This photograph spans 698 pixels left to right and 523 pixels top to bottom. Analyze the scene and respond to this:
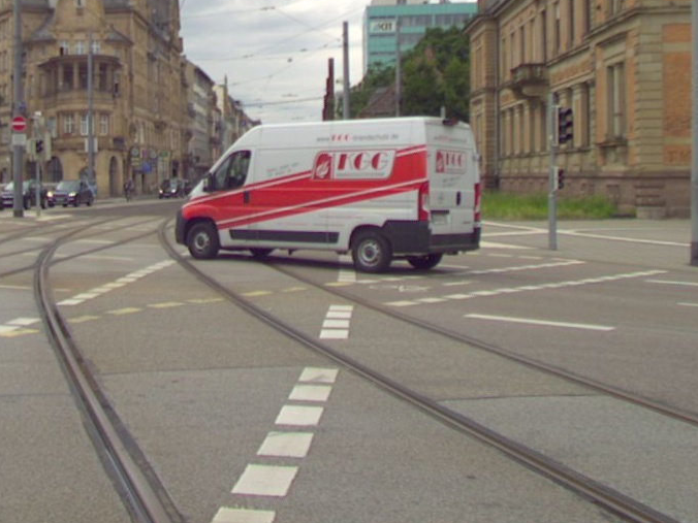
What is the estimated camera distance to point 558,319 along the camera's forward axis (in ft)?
36.1

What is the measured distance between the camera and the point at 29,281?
13.5 meters

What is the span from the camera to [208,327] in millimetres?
9657

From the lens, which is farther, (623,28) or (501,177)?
(623,28)

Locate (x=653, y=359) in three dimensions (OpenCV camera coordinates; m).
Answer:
(2.29, 0.71, 8.79)

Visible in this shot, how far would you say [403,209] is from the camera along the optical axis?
54.5 ft

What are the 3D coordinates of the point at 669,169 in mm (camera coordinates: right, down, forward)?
(9784, -2898, 35119)

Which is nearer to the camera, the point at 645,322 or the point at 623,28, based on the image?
the point at 645,322

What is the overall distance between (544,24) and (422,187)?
38.8 metres

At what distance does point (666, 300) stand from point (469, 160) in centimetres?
387

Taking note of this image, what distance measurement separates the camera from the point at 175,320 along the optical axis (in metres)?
10.2

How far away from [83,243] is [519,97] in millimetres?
41231

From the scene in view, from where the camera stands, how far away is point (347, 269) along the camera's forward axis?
52.8 feet

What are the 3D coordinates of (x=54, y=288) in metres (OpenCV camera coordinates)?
(-3.76, 0.37, 12.85)

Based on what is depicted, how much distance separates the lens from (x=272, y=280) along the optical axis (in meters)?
14.1

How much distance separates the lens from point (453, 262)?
18.5 m

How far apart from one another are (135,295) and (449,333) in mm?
4173

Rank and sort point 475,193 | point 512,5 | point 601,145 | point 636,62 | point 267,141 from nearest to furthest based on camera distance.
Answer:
point 475,193, point 267,141, point 636,62, point 601,145, point 512,5

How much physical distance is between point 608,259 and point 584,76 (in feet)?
87.2

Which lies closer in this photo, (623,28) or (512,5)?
(623,28)

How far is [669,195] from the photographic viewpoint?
35266mm

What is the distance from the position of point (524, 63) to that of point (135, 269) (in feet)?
126

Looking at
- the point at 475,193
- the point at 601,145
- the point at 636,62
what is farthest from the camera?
the point at 601,145
